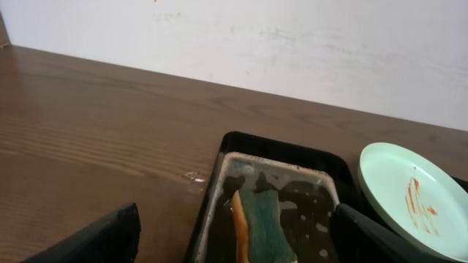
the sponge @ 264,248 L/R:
Right.
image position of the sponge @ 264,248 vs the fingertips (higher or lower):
Lower.
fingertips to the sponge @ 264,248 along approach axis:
8.4 cm.
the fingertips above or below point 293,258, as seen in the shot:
Above.
